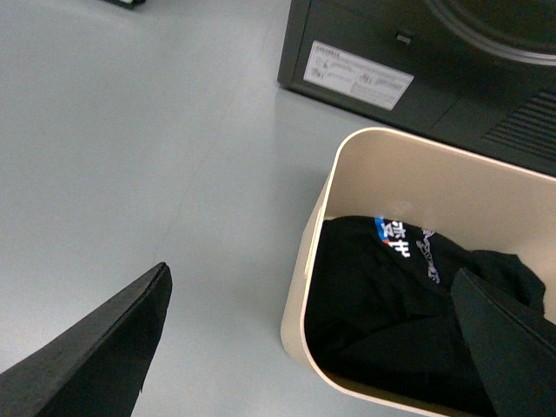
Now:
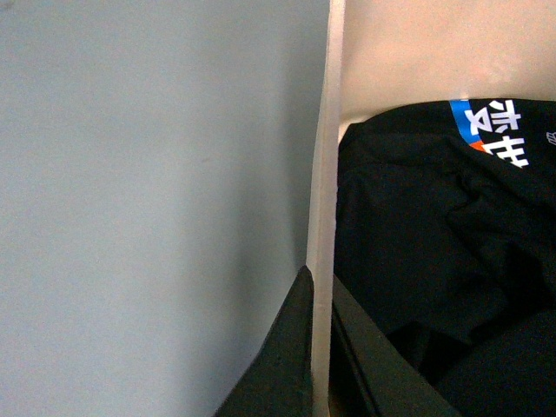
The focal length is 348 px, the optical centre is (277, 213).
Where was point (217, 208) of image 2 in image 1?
[241, 237]
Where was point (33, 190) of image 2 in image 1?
[118, 203]
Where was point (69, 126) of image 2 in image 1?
[151, 167]
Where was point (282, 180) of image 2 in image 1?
[285, 227]
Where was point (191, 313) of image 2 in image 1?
[213, 300]
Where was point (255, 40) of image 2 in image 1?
[280, 140]
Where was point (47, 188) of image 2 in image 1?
[128, 203]
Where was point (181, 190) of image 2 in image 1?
[219, 221]
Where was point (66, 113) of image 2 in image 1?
[150, 159]
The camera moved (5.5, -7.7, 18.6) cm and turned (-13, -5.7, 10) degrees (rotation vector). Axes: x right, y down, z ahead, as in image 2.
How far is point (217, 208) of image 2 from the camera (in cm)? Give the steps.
Match in image 1: (241, 237)
Lens distortion: small
With the camera's turn undone = (241, 237) rotated by (13, 5.7, -10) degrees = (273, 161)
Shift in x = 273 - 217 = 56 px
Pixels from centre = 273 - 277 = -4 px
Depth = (focal length * move right - pixels from centre * move ahead) / shift = (348 * 5.5 - (-4) * 18.6) / 56 = (1914 - (-74.4)) / 56 = 1988.4 / 56 = 35.5 cm
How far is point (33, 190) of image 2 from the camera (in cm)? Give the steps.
Match in image 1: (118, 203)
Lens distortion: small
With the camera's turn undone = (118, 203) rotated by (13, 5.7, -10) degrees = (149, 149)
Shift in x = 149 - 33 = 116 px
Pixels from centre = 149 - 277 = -128 px
Depth = (focal length * move right - pixels from centre * move ahead) / shift = (348 * 5.5 - (-128) * 18.6) / 116 = (1914 - (-2380.8)) / 116 = 4294.8 / 116 = 37.0 cm
